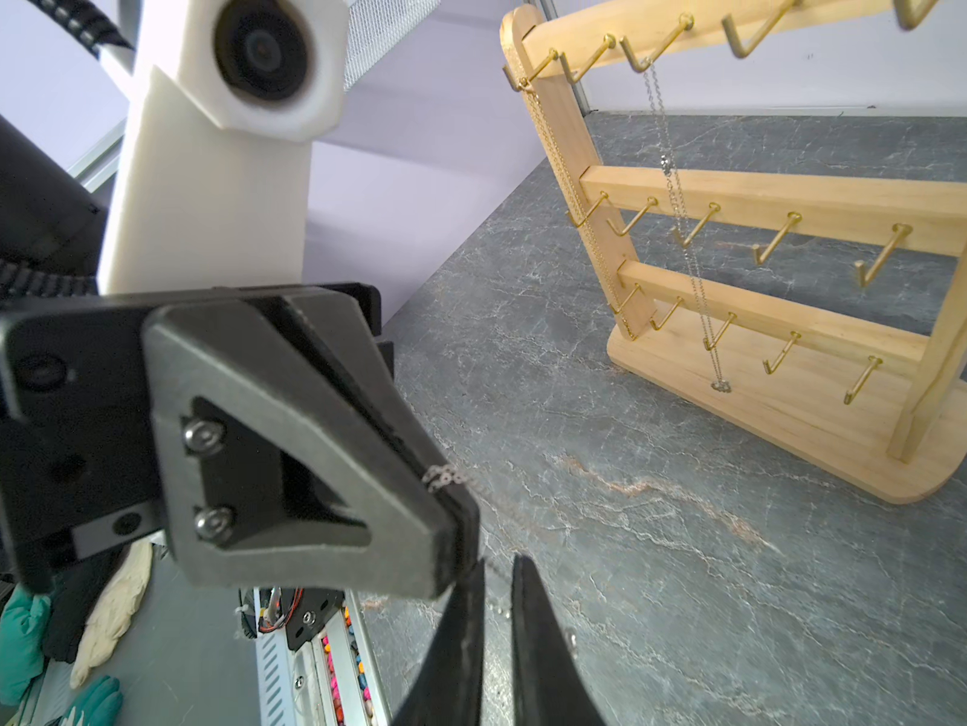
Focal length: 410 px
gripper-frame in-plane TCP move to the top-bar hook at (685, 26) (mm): right 76; up 125
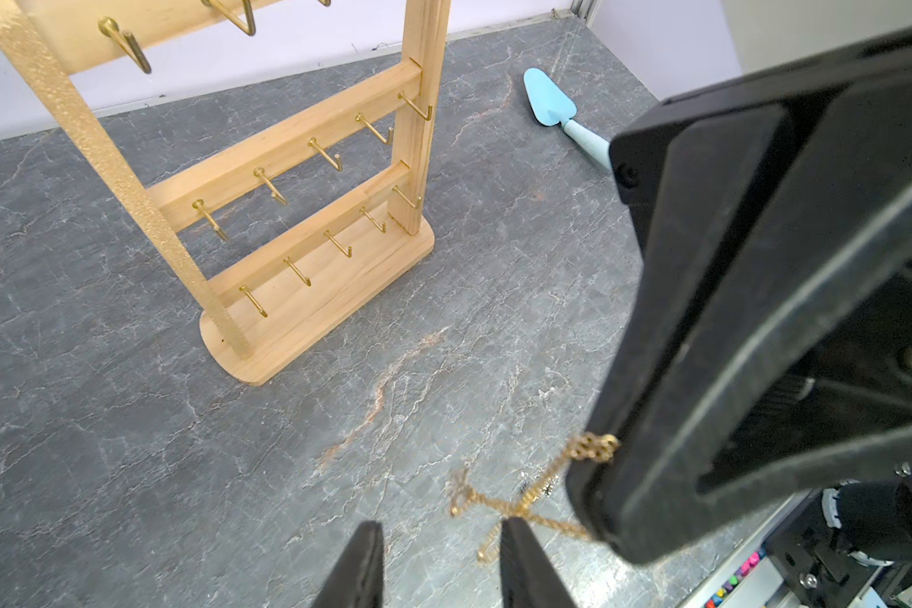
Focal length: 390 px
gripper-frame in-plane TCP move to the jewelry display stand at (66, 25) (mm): left 131; up 113
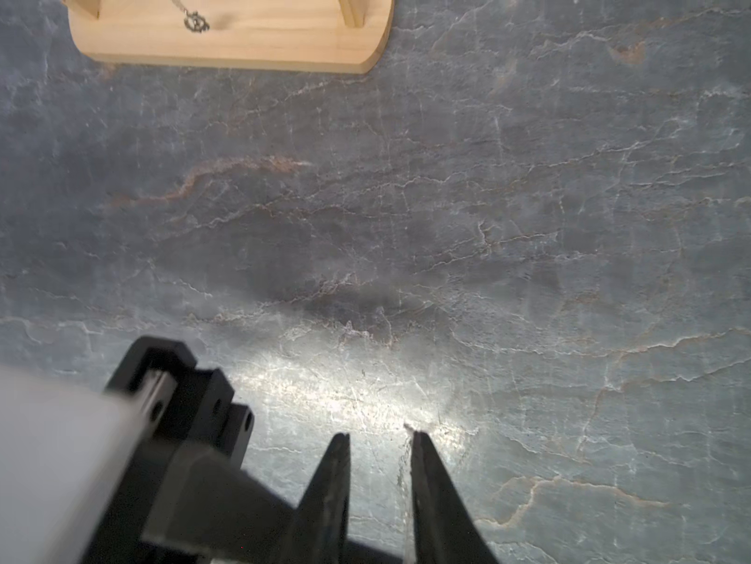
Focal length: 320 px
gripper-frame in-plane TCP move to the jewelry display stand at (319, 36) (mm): left 42; up 127
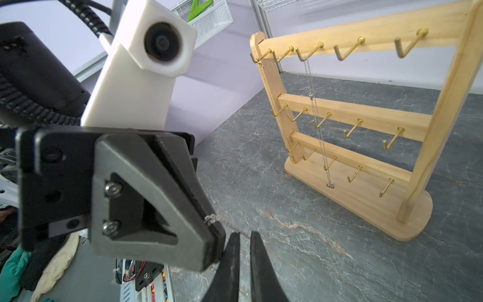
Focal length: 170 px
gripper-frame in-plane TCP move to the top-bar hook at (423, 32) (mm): right 127; up 102
